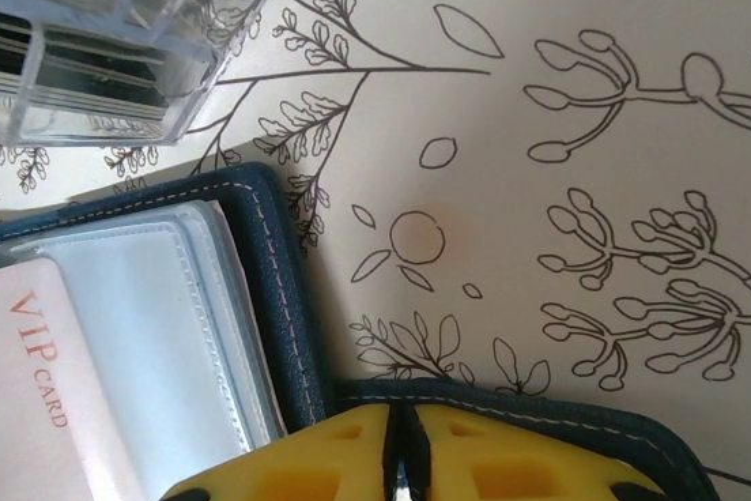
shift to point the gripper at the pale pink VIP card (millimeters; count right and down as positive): [-81, 30]
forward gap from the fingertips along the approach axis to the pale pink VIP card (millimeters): 15
